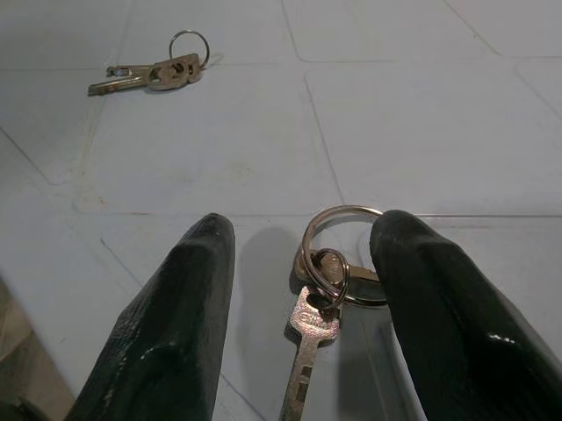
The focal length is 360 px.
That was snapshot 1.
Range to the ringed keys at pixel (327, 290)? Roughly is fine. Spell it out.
Ten centimetres.
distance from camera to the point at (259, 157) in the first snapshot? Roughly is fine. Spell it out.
Fifteen centimetres.
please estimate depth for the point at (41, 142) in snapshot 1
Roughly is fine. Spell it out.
Sixteen centimetres.
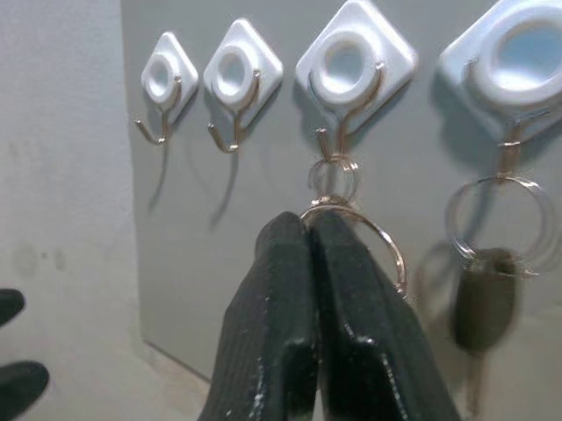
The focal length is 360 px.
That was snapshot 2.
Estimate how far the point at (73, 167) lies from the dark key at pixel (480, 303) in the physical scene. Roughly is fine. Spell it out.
Thirty-two centimetres.
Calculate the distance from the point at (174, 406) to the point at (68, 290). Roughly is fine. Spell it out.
Seventeen centimetres.
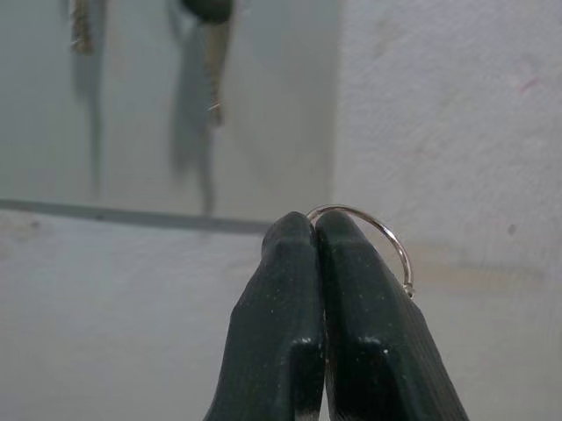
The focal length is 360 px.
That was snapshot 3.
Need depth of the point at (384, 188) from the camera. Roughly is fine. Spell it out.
Twenty centimetres.
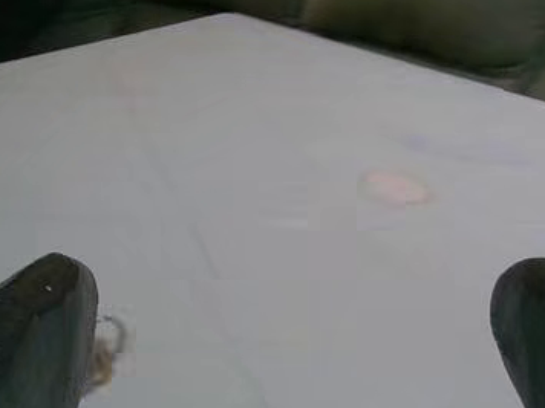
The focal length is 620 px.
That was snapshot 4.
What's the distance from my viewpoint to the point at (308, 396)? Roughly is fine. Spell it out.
Twenty-five centimetres.
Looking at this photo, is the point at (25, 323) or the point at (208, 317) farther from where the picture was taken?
The point at (208, 317).
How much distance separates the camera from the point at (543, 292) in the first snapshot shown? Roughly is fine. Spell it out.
Eleven centimetres.
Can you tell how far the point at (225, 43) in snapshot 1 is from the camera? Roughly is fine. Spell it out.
Twenty-one centimetres.
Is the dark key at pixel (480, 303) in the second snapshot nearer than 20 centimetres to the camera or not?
Yep.
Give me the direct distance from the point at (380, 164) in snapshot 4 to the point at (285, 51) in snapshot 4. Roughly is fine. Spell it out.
Forty-three centimetres.
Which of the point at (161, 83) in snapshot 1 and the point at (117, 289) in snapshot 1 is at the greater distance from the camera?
The point at (161, 83) in snapshot 1.
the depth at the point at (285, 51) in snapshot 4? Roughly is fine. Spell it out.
Eighty-seven centimetres.
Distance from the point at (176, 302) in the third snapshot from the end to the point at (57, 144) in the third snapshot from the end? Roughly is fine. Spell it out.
Nineteen centimetres.
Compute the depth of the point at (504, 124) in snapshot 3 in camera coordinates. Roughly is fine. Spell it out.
Seventeen centimetres.
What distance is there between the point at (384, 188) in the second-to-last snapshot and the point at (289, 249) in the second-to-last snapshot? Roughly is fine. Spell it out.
Fourteen centimetres.
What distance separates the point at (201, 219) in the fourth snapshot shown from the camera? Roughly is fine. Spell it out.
Thirty-seven centimetres.
